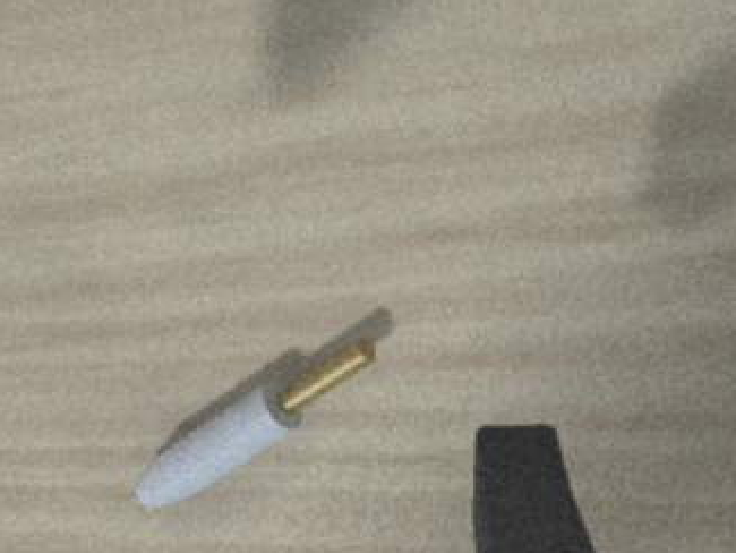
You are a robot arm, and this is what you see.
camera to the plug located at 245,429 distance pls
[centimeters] The plug located at 245,429 sits about 14.8 cm away.
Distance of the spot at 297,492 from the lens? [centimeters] About 15.9 cm.
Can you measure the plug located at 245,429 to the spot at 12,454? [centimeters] Close to 5.4 cm.
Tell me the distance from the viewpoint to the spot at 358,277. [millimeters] 144 mm from the camera.
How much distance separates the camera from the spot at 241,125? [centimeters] I'd say 14.2 cm.
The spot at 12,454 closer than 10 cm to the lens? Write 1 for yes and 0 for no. 0
